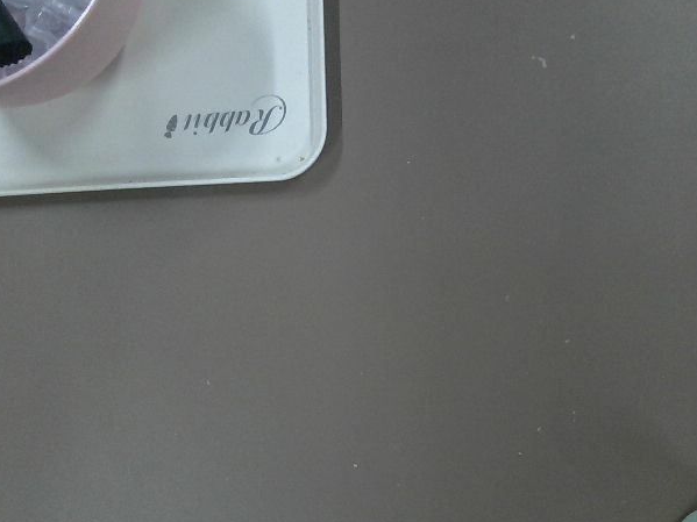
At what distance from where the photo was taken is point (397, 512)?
35.2 cm

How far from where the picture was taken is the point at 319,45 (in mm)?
378

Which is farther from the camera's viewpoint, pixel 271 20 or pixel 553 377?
pixel 271 20

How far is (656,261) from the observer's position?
0.352 metres

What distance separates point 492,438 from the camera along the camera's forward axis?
1.150ft

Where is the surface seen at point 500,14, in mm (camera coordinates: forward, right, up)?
(375, 105, 169)

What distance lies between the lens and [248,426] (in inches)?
14.36

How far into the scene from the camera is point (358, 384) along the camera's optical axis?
14.21 inches

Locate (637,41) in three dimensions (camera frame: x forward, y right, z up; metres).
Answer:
(0.365, 0.193, 0.147)

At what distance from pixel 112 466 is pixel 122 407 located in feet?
0.135

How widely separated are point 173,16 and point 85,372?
0.855 feet

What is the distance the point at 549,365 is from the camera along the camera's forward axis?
0.352m

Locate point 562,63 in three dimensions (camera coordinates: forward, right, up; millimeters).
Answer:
(368, 144, 133)

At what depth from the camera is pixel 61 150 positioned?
385 millimetres

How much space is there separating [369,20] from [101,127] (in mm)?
204

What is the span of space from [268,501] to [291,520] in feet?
0.064

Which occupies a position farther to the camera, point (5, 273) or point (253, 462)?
point (5, 273)

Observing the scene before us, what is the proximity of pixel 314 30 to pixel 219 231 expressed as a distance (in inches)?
6.12

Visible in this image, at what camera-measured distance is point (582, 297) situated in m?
0.354

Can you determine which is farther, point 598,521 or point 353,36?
point 353,36

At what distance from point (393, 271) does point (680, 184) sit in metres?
0.194
